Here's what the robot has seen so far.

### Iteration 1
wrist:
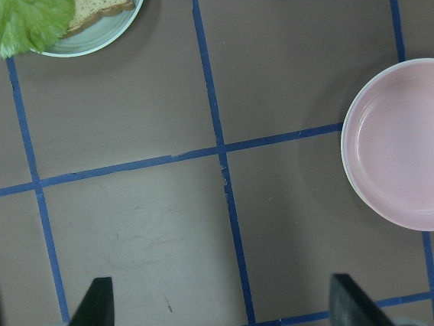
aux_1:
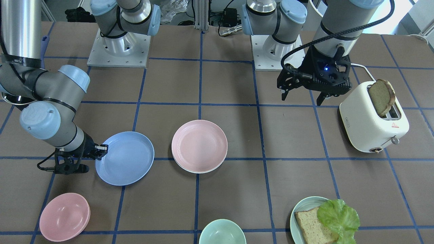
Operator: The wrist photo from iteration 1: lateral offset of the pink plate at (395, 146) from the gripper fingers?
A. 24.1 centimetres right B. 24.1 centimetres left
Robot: A. 24.1 centimetres right
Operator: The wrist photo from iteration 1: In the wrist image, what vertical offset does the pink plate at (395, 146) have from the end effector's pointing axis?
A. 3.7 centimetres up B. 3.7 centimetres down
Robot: A. 3.7 centimetres up

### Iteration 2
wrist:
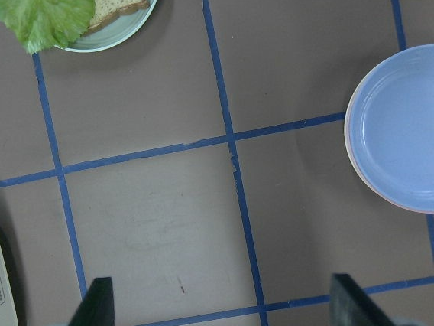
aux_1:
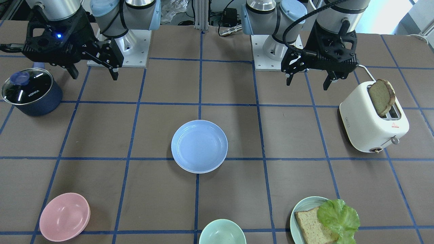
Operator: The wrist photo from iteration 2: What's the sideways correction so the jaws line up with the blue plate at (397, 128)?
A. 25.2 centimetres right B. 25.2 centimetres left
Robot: A. 25.2 centimetres right
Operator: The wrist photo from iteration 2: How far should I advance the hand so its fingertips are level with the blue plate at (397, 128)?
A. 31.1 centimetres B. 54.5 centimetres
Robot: A. 31.1 centimetres
